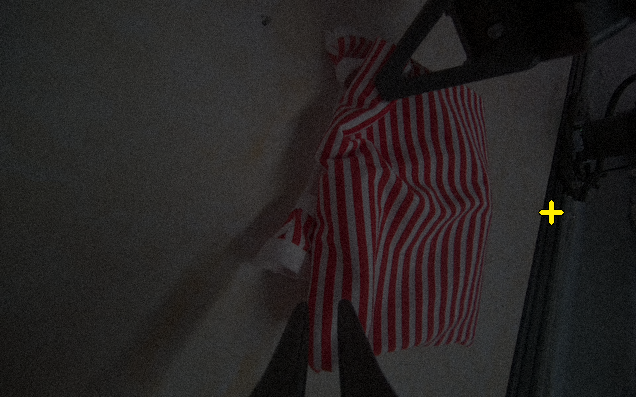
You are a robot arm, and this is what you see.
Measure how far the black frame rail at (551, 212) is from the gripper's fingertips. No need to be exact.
441 mm
